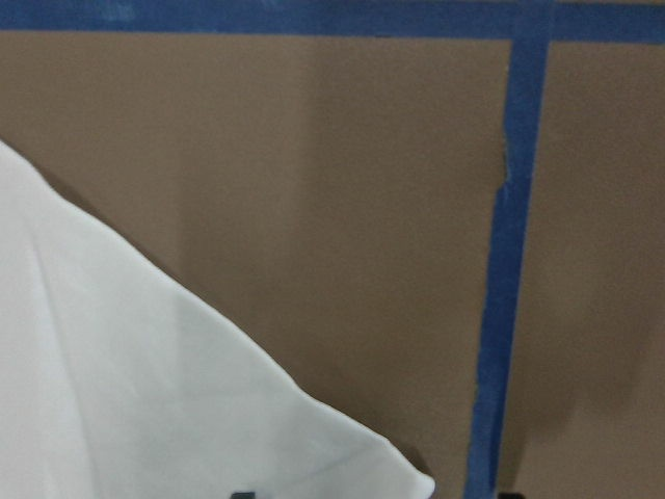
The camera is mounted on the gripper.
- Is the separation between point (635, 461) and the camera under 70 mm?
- No.
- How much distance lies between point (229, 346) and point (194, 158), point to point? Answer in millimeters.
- About 61 mm.
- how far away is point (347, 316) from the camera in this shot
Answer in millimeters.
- About 154 mm.
